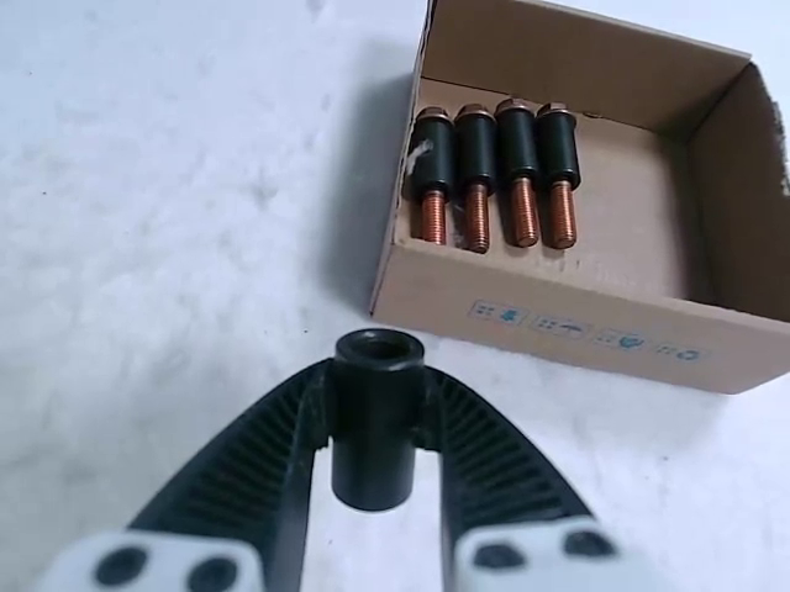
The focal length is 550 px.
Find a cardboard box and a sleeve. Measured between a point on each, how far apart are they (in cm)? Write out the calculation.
Cardboard box: pixel (556, 334), depth ~ 19.8 cm
Sleeve: pixel (377, 432), depth ~ 12.4 cm
Gap in the image plane ~ 6.1 cm
Depth gap = 19.8 - 12.4 = 7.4 cm
Straight-line distance = sqrt(gap in the image plane**2 + depth gap**2) = sqrt(6.1**2 + 7.4**2) = 9.6 cm
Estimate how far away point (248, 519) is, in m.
0.08
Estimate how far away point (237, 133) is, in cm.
24.8
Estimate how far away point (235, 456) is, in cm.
9.7
